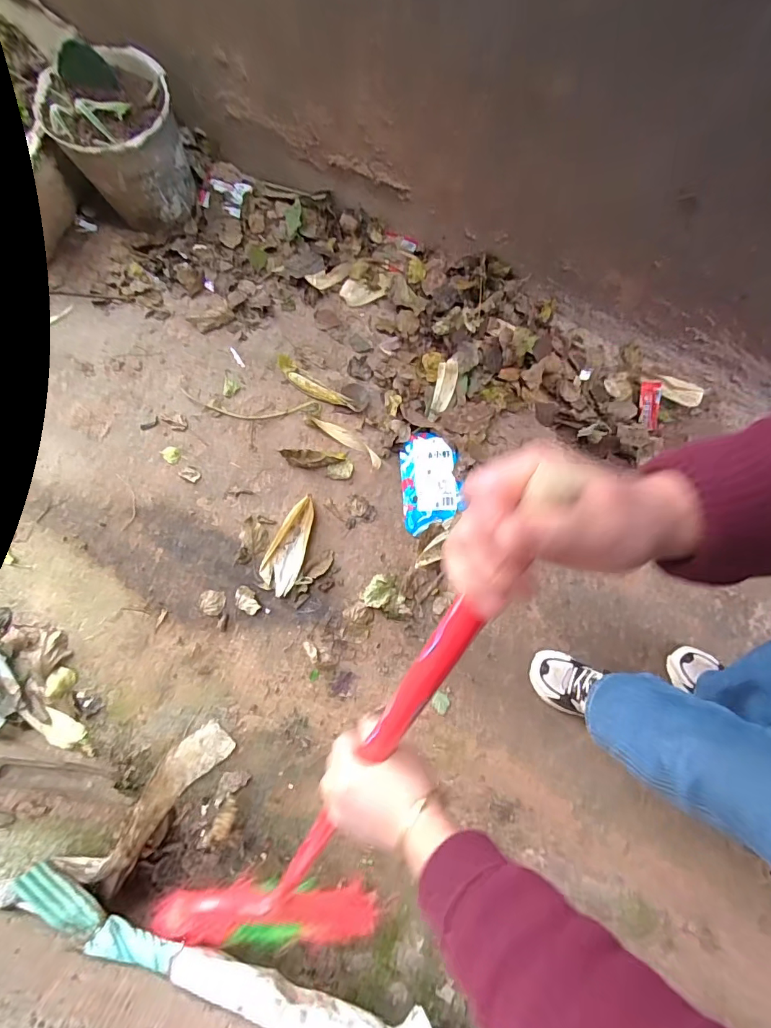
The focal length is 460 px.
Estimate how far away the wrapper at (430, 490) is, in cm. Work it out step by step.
Edges: (416, 431), (424, 532)
Real size ≈ 21.2 cm
Size in the image = sqrt((424 - 416)^2 + (532 - 431)^2) = 101 px
Depth = focal length * real size / size in the image = 460 * 21.2 / 101 = 96.6 cm
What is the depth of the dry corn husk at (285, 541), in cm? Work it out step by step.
Edges: (310, 496), (270, 590)
Real size ≈ 20.9 cm
Size in the image = sqrt((310 - 270)^2 + (590 - 496)^2) = 102 px
Depth = focal length * real size / size in the image = 460 * 20.9 / 102 = 94.3 cm
